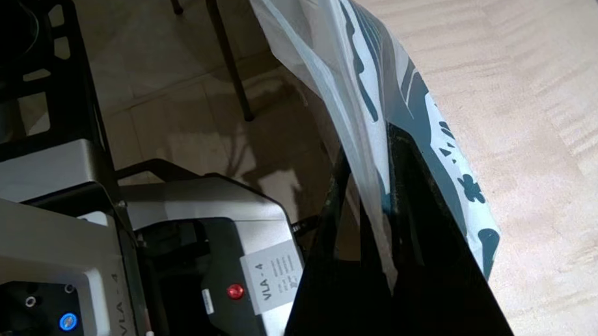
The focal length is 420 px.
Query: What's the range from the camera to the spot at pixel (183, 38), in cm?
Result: 125.2
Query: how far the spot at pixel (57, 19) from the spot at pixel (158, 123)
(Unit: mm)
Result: 629
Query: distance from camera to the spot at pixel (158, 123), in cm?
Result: 118.0
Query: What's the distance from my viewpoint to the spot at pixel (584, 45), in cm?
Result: 26.1
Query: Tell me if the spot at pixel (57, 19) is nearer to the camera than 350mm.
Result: no
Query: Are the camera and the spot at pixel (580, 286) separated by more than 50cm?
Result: no
